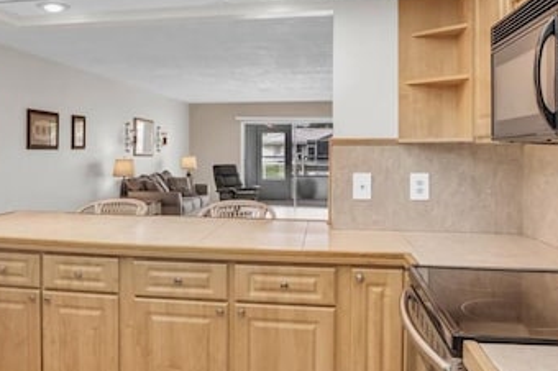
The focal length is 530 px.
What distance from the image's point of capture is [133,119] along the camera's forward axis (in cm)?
843

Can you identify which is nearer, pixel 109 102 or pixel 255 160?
pixel 109 102

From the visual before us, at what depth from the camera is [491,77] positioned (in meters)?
2.04

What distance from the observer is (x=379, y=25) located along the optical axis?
9.15ft

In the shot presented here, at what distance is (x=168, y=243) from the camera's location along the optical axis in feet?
7.25

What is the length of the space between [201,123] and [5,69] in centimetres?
684

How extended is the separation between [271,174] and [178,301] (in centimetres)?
976

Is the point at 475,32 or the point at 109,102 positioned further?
the point at 109,102

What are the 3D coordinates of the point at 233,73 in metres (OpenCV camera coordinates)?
(-0.62, -1.50, 6.92)

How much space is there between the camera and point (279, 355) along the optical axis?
7.29 ft

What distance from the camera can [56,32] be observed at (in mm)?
4263

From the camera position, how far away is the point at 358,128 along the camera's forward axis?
281 cm

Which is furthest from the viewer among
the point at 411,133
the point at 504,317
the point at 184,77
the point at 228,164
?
the point at 228,164

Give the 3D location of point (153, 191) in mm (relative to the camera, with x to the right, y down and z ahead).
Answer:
(-1832, 78, 7478)

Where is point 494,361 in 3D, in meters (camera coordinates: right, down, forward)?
(0.44, 0.36, 1.17)

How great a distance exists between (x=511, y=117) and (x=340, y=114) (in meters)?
1.12

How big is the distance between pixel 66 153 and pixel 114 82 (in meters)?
1.75

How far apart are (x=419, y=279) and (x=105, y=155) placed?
6459mm

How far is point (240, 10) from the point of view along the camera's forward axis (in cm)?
301

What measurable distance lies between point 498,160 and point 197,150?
30.9ft

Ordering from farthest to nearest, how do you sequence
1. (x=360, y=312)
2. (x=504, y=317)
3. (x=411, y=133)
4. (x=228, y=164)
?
1. (x=228, y=164)
2. (x=411, y=133)
3. (x=360, y=312)
4. (x=504, y=317)

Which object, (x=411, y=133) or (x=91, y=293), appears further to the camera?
(x=411, y=133)

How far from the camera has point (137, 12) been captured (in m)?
3.02
